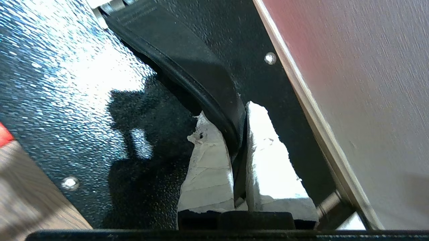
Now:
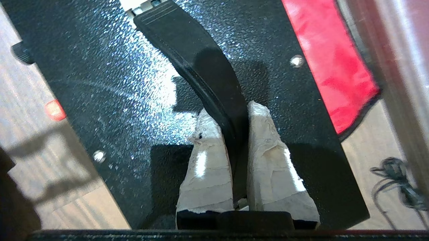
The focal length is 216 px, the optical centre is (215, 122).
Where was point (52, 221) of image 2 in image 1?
out of view
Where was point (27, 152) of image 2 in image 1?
out of view
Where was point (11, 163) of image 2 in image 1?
out of view
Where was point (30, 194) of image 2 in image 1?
out of view
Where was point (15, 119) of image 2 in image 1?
out of view
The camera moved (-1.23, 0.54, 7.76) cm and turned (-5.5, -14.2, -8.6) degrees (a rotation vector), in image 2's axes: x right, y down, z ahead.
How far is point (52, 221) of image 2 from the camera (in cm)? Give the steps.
Match in image 1: out of view, so can't triangulate
Estimated depth ~ 43.0 cm
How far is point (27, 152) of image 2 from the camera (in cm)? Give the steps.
Match in image 1: out of view, so can't triangulate
Estimated depth ~ 40.6 cm
